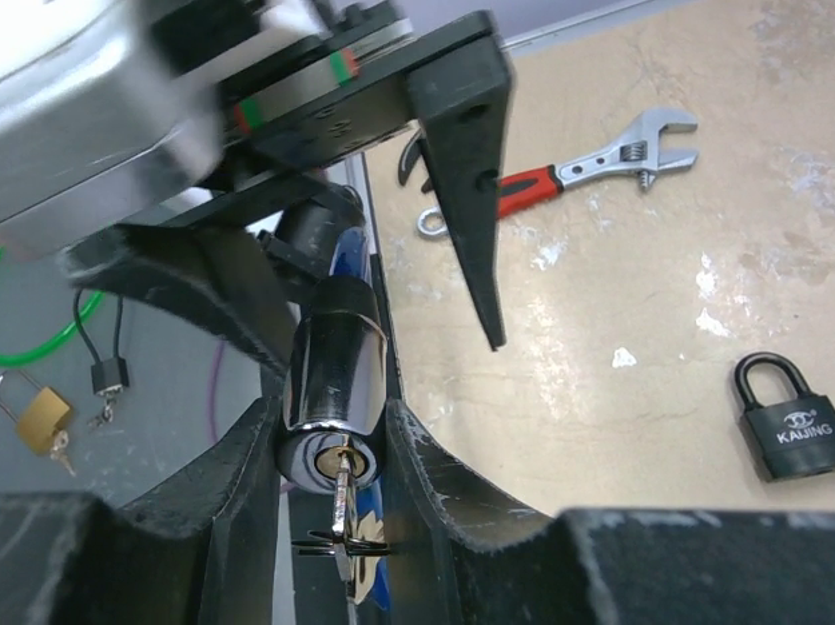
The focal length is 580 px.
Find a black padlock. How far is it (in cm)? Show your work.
Position in the image: (803, 445)
Opposite edges: (764, 352), (818, 473)
Size in pixels = √((818 - 764)² + (473 - 352)²) = 133 px
Real size ≈ 8.8 cm
Distance = focal length · real size / size in pixels = 580 · 8.8 / 133 = 38.4 cm
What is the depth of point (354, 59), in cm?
13.3
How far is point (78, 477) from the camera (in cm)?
57.0
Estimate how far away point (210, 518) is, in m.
0.068
